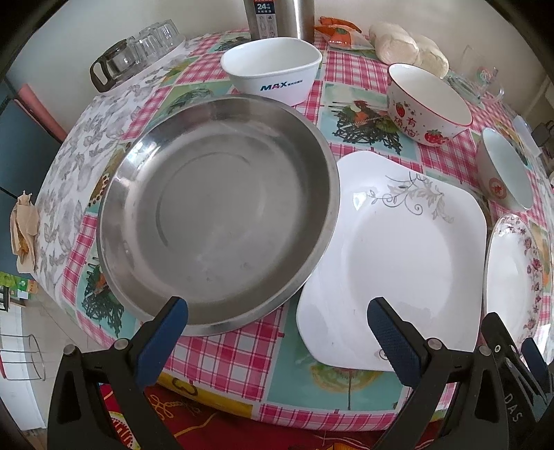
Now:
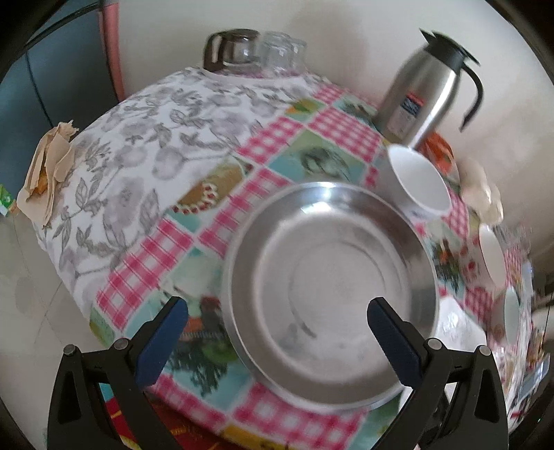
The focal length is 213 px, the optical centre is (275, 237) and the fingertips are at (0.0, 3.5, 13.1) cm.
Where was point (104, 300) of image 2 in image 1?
[65, 290]
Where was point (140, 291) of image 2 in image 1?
[78, 271]
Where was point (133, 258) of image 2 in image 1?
[74, 252]
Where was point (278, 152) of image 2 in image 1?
[150, 119]
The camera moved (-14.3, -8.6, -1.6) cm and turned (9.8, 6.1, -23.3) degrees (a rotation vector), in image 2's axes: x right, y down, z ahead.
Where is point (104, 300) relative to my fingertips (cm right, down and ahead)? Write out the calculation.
Match in image 1: (65, 290)
Lens distortion: too large to triangulate
Estimated depth ≈ 15.1 cm
Right of the camera ≈ -16.8 cm
Down from the camera ≈ 6.2 cm
From the fingertips = (right, down, depth) − fingertips = (-16.8, 6.2, 15.1) − (0.0, 3.5, 13.1) = (-16.8, 2.7, 2.0) cm
Between the fingers? no
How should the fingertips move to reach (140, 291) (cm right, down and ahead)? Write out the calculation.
Match in image 1: (78, 271)
Lens distortion: too large to triangulate
Estimated depth ≈ 16.6 cm
Right of the camera ≈ -12.7 cm
Down from the camera ≈ 5.0 cm
From the fingertips = (right, down, depth) − fingertips = (-12.7, 5.0, 16.6) − (0.0, 3.5, 13.1) = (-12.7, 1.5, 3.5) cm
Between the fingers? no
